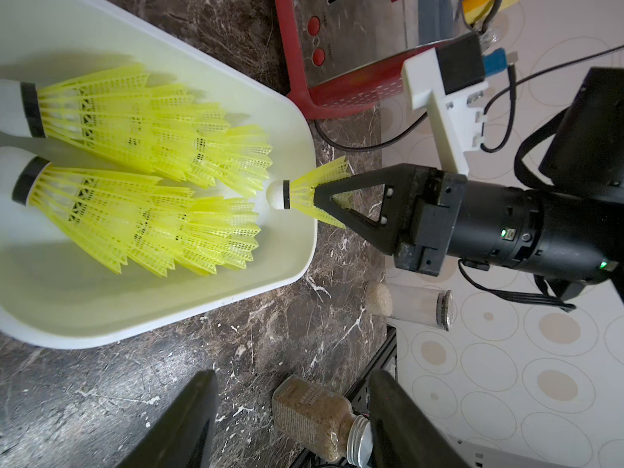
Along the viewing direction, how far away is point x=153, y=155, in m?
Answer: 0.16 metres.
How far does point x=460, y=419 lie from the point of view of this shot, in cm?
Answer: 68 centimetres.
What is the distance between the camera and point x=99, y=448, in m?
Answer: 0.17 metres.
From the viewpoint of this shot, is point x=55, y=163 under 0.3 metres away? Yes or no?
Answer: Yes.
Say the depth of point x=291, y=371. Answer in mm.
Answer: 358 millimetres.
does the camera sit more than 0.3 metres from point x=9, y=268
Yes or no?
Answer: No.
